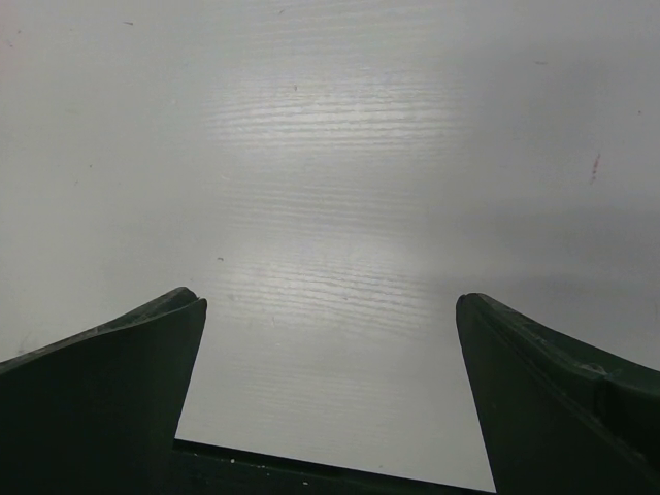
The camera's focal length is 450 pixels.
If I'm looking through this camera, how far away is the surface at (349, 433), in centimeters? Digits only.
31

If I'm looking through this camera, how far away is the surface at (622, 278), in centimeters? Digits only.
25

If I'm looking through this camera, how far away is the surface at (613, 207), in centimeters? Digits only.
25

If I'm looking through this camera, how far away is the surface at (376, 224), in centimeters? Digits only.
28

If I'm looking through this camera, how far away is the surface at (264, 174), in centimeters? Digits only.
29

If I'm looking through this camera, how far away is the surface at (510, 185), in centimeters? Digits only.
26

